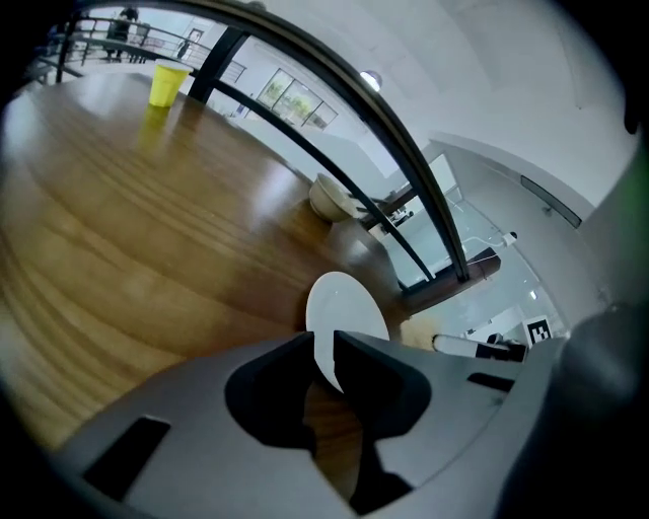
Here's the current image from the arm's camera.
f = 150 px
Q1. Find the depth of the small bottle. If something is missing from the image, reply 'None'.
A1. None

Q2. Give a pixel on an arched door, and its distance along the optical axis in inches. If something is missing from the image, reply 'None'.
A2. None

